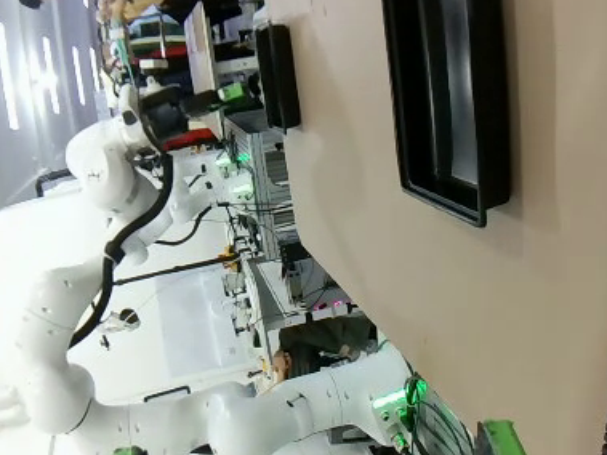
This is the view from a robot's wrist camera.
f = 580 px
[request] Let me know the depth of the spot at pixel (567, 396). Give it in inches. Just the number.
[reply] 13.6
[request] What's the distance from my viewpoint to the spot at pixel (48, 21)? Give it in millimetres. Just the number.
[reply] 5899
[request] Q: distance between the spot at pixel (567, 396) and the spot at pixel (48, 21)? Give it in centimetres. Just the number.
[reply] 680.6
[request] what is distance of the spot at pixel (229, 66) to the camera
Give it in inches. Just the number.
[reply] 98.8
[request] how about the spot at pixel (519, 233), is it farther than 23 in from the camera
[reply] no
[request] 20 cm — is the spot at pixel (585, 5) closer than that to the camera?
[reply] no
